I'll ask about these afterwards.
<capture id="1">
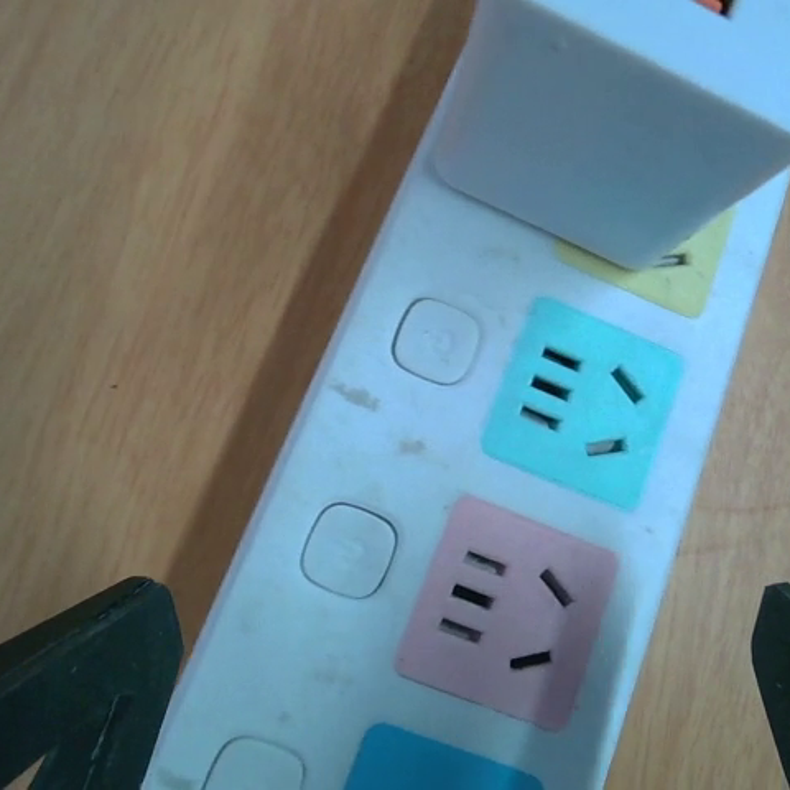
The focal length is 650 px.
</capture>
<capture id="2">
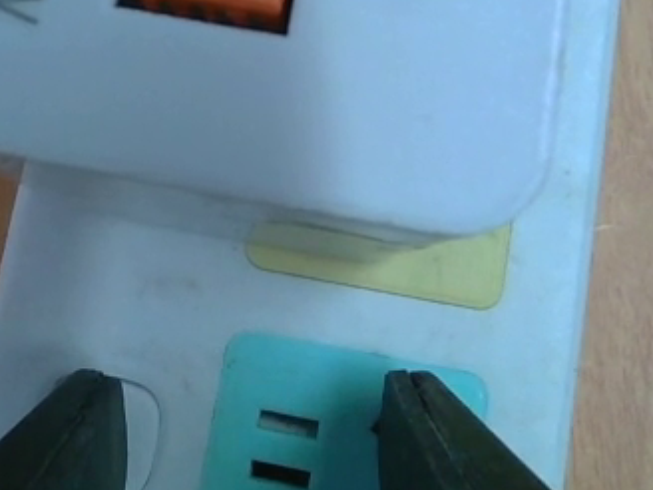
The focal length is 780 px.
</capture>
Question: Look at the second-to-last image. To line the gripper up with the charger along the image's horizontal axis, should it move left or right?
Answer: right

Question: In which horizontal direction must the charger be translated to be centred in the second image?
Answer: right

